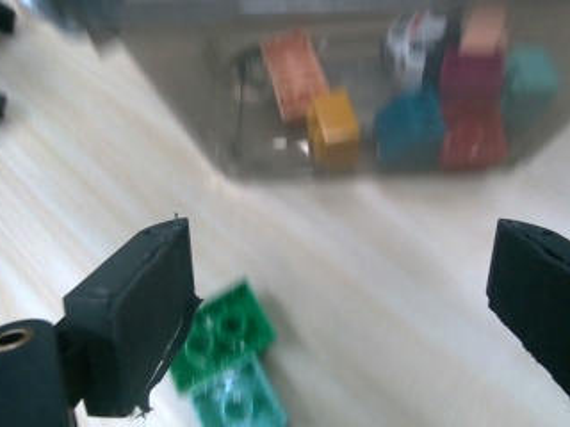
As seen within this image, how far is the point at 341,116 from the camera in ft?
0.56

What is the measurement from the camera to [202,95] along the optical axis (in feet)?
0.53

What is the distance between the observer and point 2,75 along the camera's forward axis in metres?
0.31

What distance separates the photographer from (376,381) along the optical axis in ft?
0.59

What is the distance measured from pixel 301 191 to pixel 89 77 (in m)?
0.19

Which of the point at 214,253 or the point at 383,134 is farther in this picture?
the point at 214,253

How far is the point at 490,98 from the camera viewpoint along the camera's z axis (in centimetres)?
15.9

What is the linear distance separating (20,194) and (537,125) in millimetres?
299

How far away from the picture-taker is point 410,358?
0.18 m

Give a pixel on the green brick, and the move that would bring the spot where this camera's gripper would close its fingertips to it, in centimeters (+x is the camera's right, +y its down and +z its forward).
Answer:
(225,331), offset (-4.3, 4.8, 6.7)

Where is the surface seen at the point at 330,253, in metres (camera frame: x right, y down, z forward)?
(0.025, 0.022, 0.211)

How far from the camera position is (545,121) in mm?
177

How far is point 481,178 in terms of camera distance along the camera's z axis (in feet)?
0.72

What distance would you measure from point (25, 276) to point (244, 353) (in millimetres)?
142

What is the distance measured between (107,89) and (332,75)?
0.21m

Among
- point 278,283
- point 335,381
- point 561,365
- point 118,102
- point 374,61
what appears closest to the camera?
point 561,365

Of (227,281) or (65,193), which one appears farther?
(65,193)

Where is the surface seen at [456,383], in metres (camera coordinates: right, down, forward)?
(0.080, 0.079, 0.175)

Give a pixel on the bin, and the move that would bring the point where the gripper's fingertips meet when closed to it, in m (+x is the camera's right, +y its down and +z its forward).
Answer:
(200,107), offset (-0.052, -0.052, 0.058)
